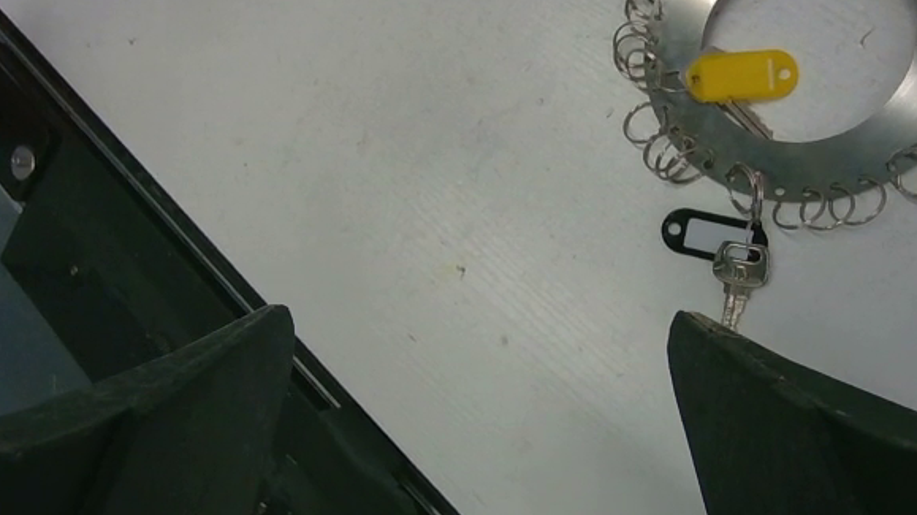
Prompt: With a forward move of 20 cm, do the fingertips end up beyond where they'd be level with the black key at pixel x=711, y=230?
Response: yep

Prompt: Is the black key at pixel x=711, y=230 to the left of the parallel jaws?
Response: nope

Prompt: gripper needs to line up with the yellow key at pixel x=741, y=75 — move left or right?
Response: right

Prompt: The black key at pixel x=711, y=230 is the goal: which vertical direction on screen gets the yellow key at pixel x=741, y=75 there?
Response: down

